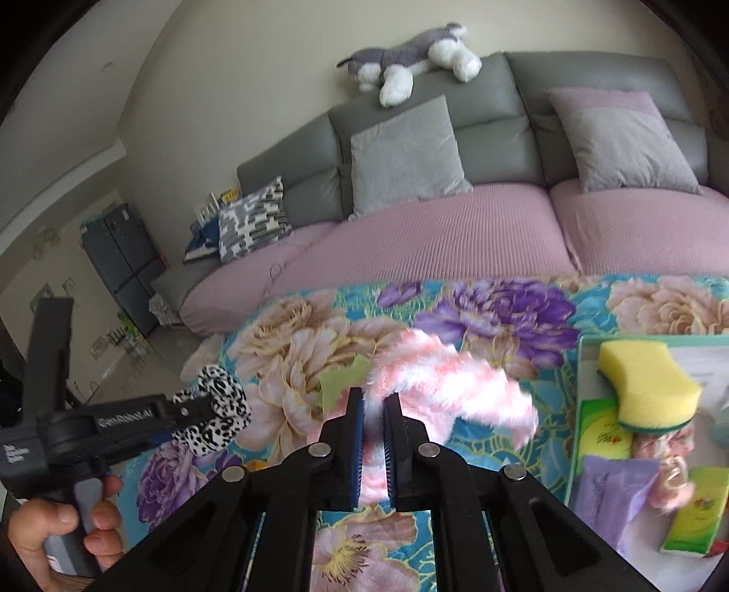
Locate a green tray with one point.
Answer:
[587,339]

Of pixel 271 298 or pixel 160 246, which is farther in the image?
pixel 160 246

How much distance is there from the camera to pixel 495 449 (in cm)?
19.4

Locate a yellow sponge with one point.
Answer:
[646, 386]

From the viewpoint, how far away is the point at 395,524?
177mm

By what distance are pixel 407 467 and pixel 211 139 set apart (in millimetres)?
2339

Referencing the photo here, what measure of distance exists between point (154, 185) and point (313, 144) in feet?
8.162

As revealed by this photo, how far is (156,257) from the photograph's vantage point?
3094mm

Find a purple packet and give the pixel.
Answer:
(611,496)

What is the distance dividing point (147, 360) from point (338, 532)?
3.994 m

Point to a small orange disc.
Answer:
(257, 466)

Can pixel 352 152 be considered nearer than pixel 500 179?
No

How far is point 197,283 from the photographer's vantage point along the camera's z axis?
1251 mm

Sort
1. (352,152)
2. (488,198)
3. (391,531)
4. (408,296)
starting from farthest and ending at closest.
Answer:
(352,152) > (488,198) > (408,296) > (391,531)

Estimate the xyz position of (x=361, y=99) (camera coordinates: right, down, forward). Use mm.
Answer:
(-31, -910, 883)

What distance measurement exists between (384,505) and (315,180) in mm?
1254

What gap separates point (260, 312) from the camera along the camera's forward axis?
1.925 ft

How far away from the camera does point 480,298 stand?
0.345m

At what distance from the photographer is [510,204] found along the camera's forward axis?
0.554m

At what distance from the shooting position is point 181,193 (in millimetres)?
2030

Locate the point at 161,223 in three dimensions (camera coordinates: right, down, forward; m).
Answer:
(-2.489, -1.179, 2.528)

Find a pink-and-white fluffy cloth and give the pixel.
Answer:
[456, 383]
